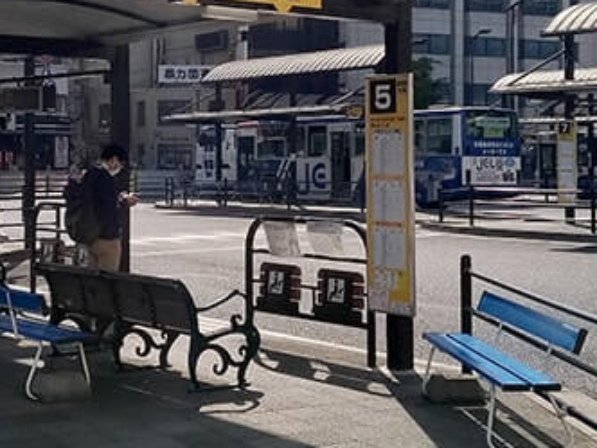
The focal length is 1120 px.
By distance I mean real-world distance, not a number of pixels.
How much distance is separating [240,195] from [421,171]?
27.1 ft

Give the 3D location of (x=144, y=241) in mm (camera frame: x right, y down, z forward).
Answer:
(-3104, 364, 22605)

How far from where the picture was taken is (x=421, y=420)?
7415mm

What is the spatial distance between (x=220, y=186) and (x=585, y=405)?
3089cm

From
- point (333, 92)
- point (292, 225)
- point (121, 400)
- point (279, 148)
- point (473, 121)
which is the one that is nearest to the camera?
point (121, 400)

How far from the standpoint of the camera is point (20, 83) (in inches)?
514

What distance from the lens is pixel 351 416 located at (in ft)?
24.6

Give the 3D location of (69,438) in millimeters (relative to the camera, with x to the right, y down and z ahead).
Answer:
(-1379, 1284, 6767)

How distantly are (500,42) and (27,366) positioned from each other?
71105 millimetres

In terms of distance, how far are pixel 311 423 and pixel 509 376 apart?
4.60 ft

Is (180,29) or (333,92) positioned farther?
(333,92)

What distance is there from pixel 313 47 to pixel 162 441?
6438 centimetres

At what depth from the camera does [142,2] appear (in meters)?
9.38

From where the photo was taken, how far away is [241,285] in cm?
1492

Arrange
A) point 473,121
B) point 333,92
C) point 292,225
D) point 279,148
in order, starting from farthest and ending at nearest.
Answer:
point 333,92 → point 279,148 → point 473,121 → point 292,225

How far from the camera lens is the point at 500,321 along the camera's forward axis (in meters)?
7.59

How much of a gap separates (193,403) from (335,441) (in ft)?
4.26

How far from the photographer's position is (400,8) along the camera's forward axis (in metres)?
8.78

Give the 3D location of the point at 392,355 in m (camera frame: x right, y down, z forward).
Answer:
(0.72, 1.01, 8.89)

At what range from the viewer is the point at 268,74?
3862 cm

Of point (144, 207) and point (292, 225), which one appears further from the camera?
point (144, 207)

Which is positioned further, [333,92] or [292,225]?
[333,92]

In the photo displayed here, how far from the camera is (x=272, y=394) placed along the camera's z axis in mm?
8143
